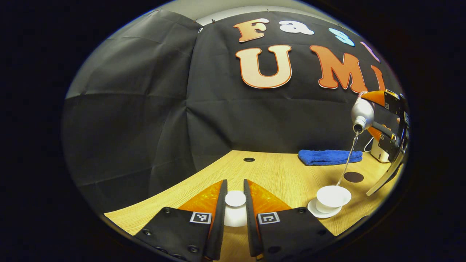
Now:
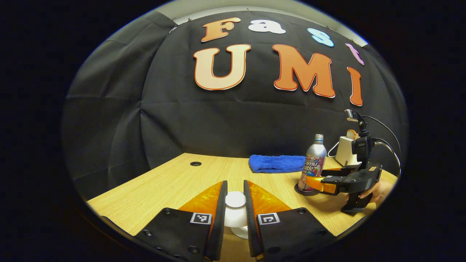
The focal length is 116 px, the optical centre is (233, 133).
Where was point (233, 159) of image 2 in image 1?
[283, 155]
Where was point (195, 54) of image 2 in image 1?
[237, 54]
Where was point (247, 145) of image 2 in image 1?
[298, 140]
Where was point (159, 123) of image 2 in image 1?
[207, 121]
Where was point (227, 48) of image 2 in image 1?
[268, 48]
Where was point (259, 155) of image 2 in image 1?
[307, 150]
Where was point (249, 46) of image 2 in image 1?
[289, 47]
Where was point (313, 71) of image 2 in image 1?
[348, 70]
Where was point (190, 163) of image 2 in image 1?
[244, 159]
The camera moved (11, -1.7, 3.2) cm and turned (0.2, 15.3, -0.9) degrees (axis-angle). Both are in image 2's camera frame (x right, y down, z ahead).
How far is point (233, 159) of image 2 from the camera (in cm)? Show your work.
In image 1: (283, 155)
Lens distortion: too large to triangulate
Depth by eye ≈ 59.9 cm
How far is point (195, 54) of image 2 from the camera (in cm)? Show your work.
In image 1: (237, 54)
Lens distortion: too large to triangulate
Depth by eye ≈ 50.7 cm
